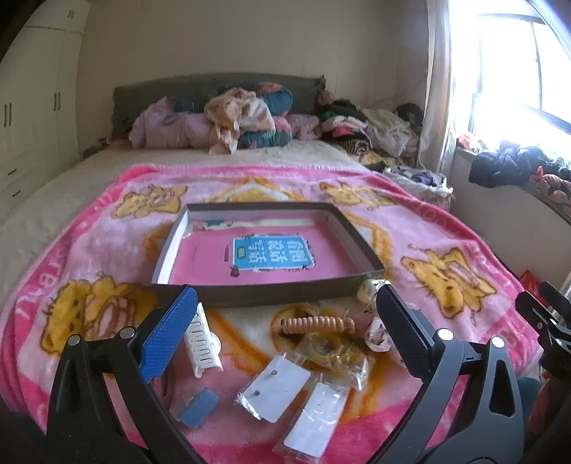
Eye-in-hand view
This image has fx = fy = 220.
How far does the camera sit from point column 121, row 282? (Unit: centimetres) 24.8 cm.
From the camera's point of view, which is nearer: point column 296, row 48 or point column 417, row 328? Point column 417, row 328.
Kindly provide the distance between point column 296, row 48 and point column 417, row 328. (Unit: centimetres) 251.0 cm.
